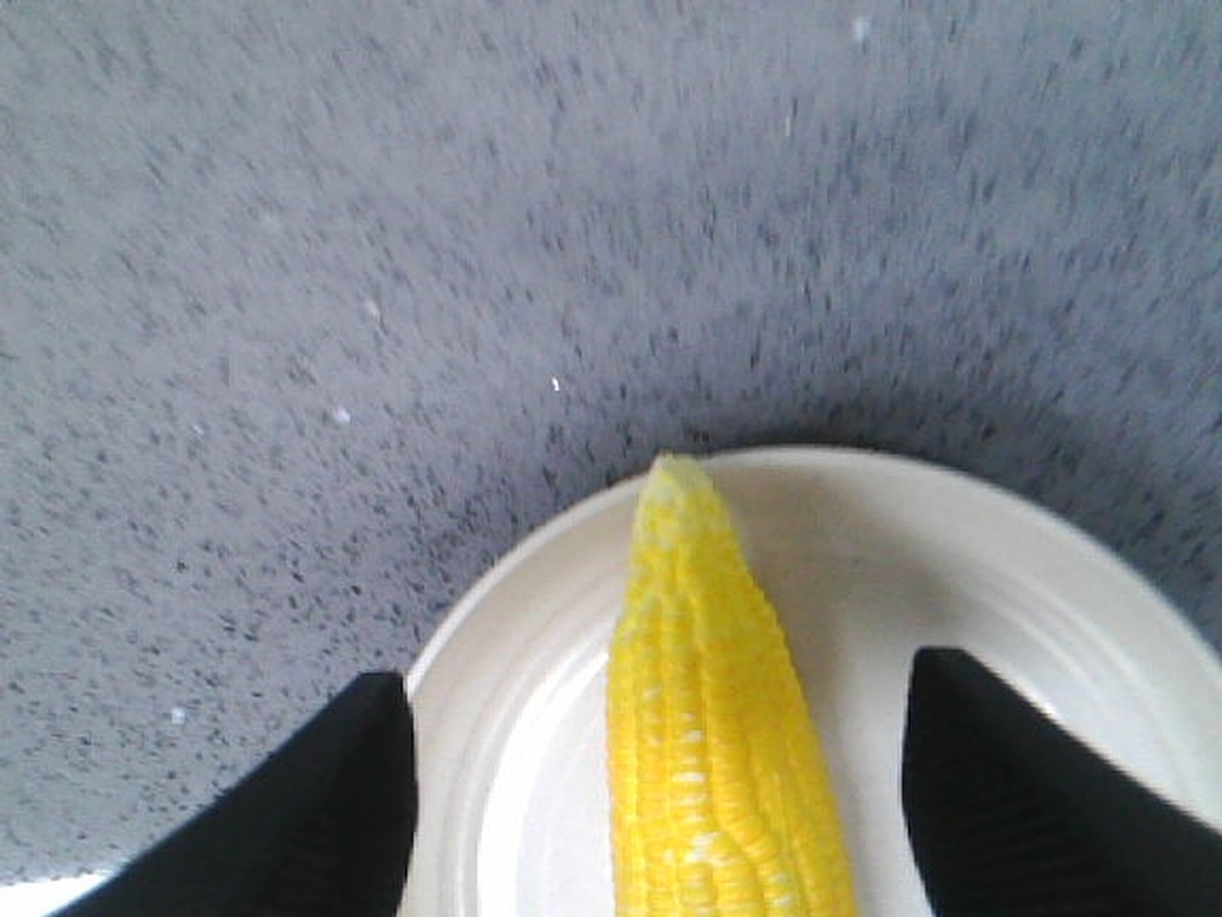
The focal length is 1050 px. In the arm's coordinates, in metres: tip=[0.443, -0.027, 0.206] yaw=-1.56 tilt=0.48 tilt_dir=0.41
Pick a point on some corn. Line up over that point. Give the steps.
Corn: at (737, 913)
Where the gripper would land: (726, 650)
Offset right in the image ≈ 0.003 m
Offset up in the image ≈ -0.047 m
Image right, in the arm's axes = (cos(yaw), sin(yaw)) = (cos(-1.56), sin(-1.56)) = (0.011, -1.000)
Image up, in the arm's axes = (-sin(yaw), cos(yaw)) = (1.000, 0.011)
Move = offset right * image right + offset up * image up = 0.003 * (0.011, -1.000) + (-0.047) * (1.000, 0.011) = (-0.047, -0.004) m
Goal = tip + move = (0.443, -0.027) + (-0.047, -0.004) = (0.396, -0.031) m
Length of the move = sqrt((-0.047)^2 + (-0.004)^2) = 0.047 m
Lined up to begin with (within 0.02 m)? 0.047 >= 0.02, so no
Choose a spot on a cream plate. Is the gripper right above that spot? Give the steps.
Cream plate: at (883, 557)
Where the gripper would land: (726, 650)
Offset right in the image ≈ 0.031 m
Offset up in the image ≈ 0.018 m
Image right, in the arm's axes = (cos(yaw), sin(yaw)) = (cos(-1.56), sin(-1.56)) = (0.011, -1.000)
Image up, in the arm's axes = (-sin(yaw), cos(yaw)) = (1.000, 0.011)
Move = offset right * image right + offset up * image up = 0.031 * (0.011, -1.000) + 0.018 * (1.000, 0.011) = (0.018, -0.031) m
Goal = tip + move = (0.443, -0.027) + (0.018, -0.031) = (0.461, -0.058) m
Length of the move = sqrt(0.018^2 + (-0.031)^2) = 0.036 m
Lined up (within 0.02 m)? 0.036 >= 0.02, so no
